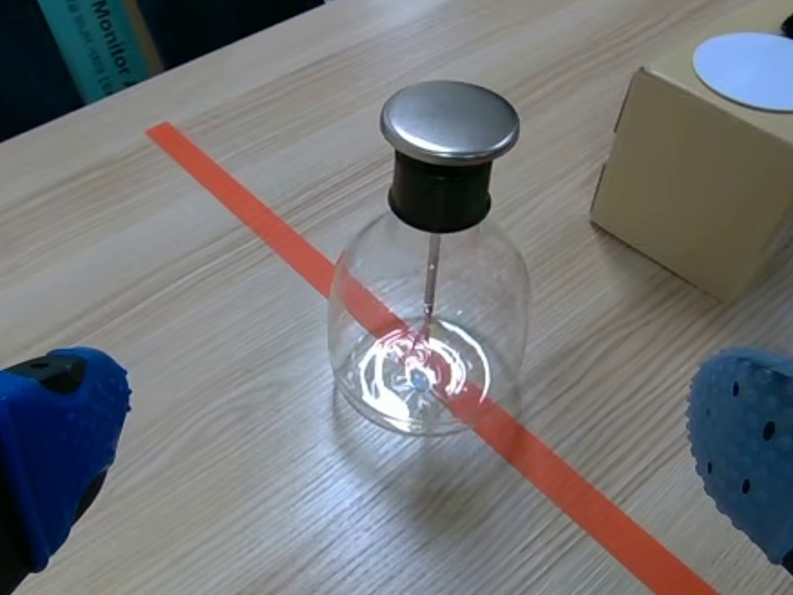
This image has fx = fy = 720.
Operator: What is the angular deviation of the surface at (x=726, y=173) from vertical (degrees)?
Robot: approx. 1 degree
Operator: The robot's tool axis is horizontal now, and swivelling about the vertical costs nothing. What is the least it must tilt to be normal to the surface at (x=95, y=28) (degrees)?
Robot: approx. 12 degrees
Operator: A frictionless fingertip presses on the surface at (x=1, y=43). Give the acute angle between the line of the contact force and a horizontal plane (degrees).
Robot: approx. 24 degrees
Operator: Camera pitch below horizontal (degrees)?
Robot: approx. 48 degrees
